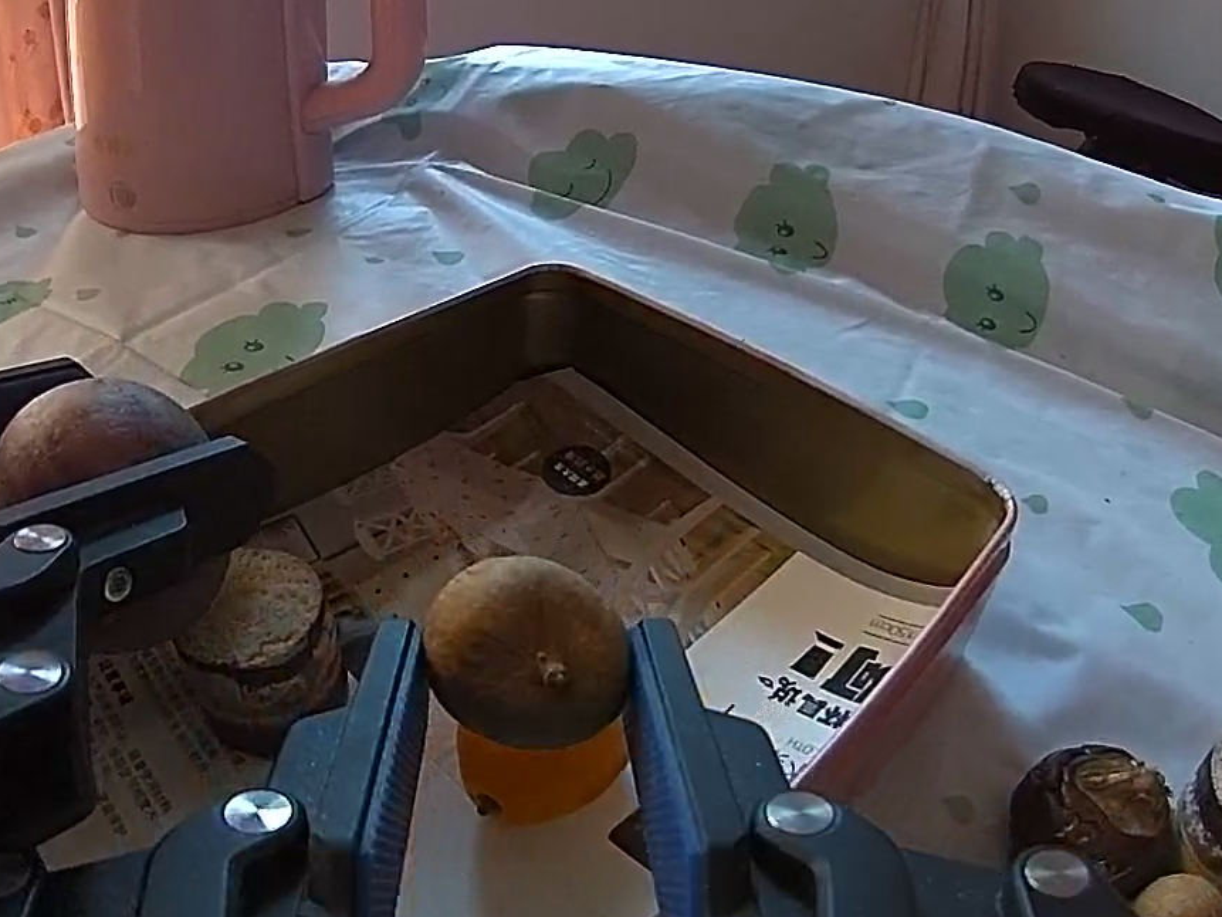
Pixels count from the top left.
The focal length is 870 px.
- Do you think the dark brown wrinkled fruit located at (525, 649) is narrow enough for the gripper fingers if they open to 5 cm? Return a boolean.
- True
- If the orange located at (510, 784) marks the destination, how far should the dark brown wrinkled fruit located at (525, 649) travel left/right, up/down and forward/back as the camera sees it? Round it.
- Left: 0 cm / down: 4 cm / forward: 4 cm.
